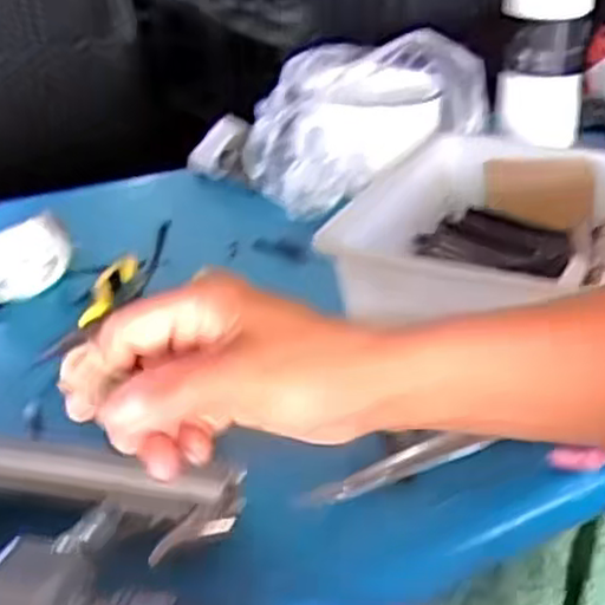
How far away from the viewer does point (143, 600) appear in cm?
35.9

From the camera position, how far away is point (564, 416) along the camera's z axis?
335 millimetres

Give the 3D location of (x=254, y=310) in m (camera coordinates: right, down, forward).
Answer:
(-0.017, 0.003, 0.324)

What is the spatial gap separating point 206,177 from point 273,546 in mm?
520

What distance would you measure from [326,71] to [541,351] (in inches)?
22.75

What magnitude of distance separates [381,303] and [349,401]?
0.246 m

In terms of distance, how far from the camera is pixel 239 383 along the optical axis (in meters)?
0.303

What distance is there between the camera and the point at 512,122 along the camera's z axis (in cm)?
95.6

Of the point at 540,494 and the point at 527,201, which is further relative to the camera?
the point at 527,201

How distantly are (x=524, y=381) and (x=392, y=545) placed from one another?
152 millimetres

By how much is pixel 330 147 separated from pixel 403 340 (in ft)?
1.752

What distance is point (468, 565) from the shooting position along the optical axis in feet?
1.434

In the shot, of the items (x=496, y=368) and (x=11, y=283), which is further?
(x=11, y=283)

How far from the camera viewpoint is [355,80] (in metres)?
0.866

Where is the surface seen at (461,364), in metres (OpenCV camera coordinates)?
(0.062, 0.024, 0.322)

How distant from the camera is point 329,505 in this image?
44.3cm

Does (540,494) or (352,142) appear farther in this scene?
(352,142)

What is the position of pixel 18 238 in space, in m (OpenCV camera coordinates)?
(-0.209, -0.047, 0.662)

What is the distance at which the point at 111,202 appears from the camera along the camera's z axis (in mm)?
832

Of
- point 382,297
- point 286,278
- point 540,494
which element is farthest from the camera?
point 286,278

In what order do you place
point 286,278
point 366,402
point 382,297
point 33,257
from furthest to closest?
point 286,278
point 33,257
point 382,297
point 366,402

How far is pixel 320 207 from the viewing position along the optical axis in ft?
2.617

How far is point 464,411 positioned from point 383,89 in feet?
1.987
